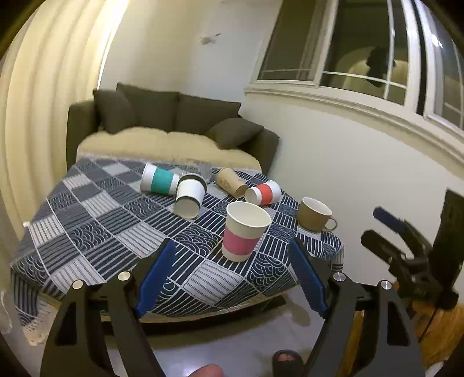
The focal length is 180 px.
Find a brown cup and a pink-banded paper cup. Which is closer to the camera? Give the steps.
Brown cup: at (230, 182), depth ≈ 52.7 cm
Pink-banded paper cup: at (245, 230), depth ≈ 27.0 cm
Compare the depths: 27.0 < 52.7
Answer: pink-banded paper cup
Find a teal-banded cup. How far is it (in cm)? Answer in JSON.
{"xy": [159, 181], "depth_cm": 41.0}
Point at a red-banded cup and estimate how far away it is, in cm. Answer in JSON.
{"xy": [263, 193], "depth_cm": 50.8}
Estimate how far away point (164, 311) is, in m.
0.227
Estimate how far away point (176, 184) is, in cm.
42.9
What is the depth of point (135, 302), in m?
0.062
